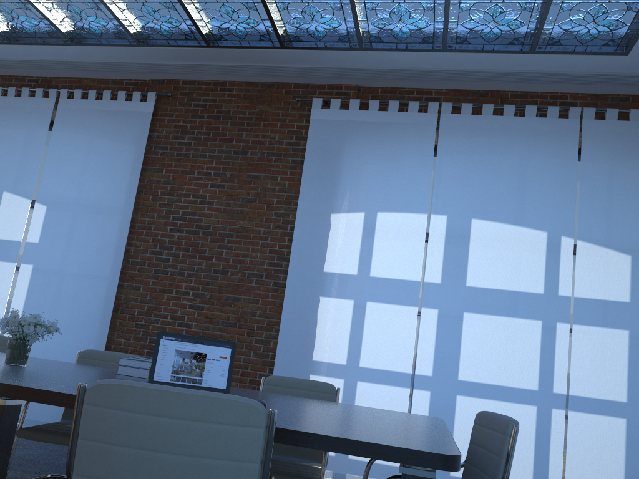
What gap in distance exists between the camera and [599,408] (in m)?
4.77

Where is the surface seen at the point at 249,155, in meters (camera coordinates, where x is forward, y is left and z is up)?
(5.95, 0.76, 1.14)

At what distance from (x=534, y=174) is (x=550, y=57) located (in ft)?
3.46

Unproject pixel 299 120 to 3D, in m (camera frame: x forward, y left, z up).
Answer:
(5.93, 0.21, 1.51)

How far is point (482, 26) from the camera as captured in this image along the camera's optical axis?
4.69 metres

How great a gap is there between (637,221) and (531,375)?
172 centimetres

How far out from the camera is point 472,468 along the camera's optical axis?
2.64m

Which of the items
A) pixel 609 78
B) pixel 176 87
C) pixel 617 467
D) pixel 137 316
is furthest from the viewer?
pixel 176 87

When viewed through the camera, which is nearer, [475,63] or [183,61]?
[475,63]

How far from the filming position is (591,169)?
17.1ft

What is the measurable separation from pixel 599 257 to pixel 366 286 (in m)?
2.13

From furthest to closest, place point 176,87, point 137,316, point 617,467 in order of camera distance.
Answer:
point 176,87 > point 137,316 > point 617,467

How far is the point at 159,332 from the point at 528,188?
393 cm

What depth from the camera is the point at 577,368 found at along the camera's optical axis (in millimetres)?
4870

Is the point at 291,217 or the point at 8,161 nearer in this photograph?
the point at 291,217

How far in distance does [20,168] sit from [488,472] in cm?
608

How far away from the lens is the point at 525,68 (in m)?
5.20

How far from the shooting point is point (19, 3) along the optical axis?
17.3 feet

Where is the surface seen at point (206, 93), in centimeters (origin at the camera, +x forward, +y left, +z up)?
(621, 127, 189)

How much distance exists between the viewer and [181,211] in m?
5.97

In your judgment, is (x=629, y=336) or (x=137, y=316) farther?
(x=137, y=316)

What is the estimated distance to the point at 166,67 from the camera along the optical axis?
606cm

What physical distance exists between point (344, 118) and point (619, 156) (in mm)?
2658
